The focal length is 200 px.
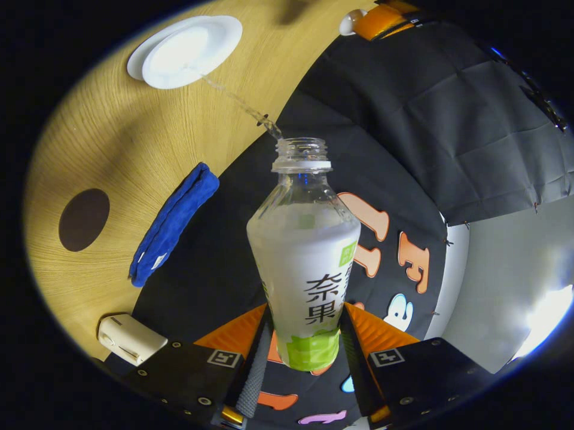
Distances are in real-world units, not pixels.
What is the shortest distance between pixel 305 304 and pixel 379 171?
0.80 meters

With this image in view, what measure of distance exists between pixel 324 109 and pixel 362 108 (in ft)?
0.56

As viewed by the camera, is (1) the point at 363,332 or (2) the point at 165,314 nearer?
(1) the point at 363,332

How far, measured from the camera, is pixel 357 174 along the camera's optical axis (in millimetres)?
694

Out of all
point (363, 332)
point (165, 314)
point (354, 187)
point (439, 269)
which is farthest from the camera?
point (439, 269)

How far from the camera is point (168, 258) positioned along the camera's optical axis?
0.46 m

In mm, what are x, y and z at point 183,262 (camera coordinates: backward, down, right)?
(-465, 147, -291)

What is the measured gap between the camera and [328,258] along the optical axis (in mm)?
76

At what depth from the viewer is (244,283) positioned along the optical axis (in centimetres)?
49.2

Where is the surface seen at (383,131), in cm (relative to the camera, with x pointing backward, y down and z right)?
(-71.7, -44.4, 43.1)

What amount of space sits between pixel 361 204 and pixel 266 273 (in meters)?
0.66

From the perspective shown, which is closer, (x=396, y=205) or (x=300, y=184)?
(x=300, y=184)

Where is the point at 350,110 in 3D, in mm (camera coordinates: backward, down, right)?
(-693, -531, 268)

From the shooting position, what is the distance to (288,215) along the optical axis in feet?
0.27

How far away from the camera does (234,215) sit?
21.36 inches

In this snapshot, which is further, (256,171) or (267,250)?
(256,171)

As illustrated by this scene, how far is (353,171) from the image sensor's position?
2.264 feet

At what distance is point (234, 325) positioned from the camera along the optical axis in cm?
9.5

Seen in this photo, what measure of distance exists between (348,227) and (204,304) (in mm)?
526

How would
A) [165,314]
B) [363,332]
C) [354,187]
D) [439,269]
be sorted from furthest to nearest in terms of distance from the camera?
1. [439,269]
2. [354,187]
3. [165,314]
4. [363,332]

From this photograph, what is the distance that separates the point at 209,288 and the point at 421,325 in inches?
43.77

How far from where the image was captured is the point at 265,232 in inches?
3.16

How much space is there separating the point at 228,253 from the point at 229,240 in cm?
4.0
